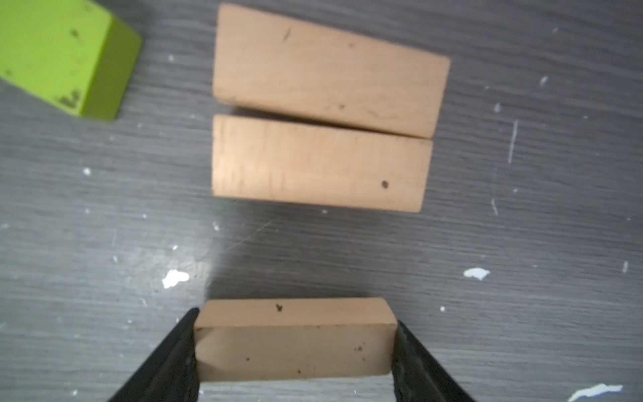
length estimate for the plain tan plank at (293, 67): 7.4 centimeters
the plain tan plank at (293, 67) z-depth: 7.0 centimeters
